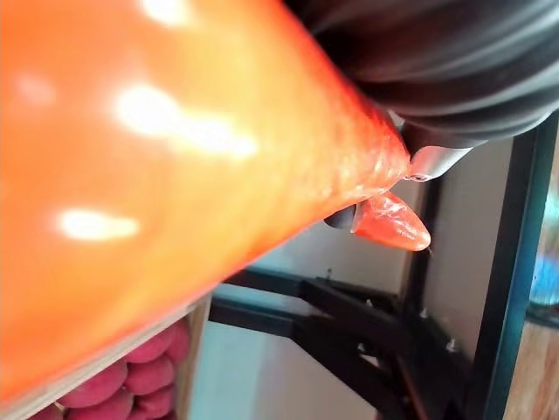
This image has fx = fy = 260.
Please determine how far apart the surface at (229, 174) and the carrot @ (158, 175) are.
1.0 centimeters
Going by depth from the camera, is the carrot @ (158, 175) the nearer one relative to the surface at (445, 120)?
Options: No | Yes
Yes
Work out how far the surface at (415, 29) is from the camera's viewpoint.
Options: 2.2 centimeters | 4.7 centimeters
4.7 centimeters
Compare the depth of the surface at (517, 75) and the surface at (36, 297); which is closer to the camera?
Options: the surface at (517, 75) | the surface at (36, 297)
the surface at (36, 297)
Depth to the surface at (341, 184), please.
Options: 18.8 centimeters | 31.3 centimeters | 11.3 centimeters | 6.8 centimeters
6.8 centimeters
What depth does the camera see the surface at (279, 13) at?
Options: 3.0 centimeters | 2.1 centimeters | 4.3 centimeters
4.3 centimeters
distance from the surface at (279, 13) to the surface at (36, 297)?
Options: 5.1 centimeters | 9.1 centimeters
5.1 centimeters
